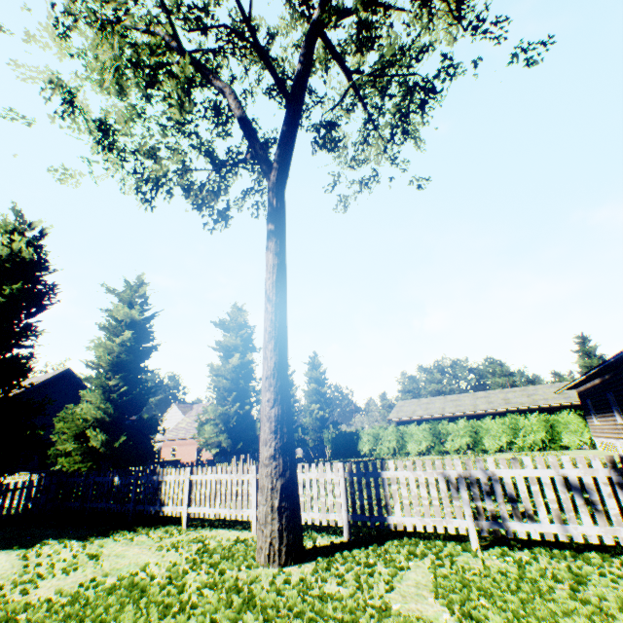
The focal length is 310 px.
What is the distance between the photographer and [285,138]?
8453 mm

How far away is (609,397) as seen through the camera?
57.9 ft

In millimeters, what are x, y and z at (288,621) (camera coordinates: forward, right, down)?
(3502, -257, 3486)

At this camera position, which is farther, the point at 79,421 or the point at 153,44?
the point at 79,421

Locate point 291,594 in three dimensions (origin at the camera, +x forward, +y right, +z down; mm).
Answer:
(4160, -267, 3777)

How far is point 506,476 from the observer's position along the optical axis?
5602 millimetres

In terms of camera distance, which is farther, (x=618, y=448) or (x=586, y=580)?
(x=618, y=448)

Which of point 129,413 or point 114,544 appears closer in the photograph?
point 114,544

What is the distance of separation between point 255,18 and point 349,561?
15.9 m

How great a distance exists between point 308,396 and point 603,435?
87.0ft

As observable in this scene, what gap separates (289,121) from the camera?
8.54 m

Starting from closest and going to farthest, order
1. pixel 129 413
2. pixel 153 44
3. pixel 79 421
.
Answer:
1. pixel 153 44
2. pixel 79 421
3. pixel 129 413

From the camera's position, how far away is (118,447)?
1638cm

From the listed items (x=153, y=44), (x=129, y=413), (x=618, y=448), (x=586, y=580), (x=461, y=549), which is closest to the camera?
(x=586, y=580)

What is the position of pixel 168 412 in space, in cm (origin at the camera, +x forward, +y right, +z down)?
(6831, -3127, 2209)

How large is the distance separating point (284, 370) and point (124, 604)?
4.16m

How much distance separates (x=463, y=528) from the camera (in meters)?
5.68

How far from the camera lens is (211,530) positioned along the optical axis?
8.30 m

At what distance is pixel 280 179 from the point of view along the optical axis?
8.30 meters

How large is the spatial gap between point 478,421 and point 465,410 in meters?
2.50

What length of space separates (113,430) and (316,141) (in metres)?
17.4

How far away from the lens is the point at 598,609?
11.2 feet

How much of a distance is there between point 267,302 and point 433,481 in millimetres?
5053
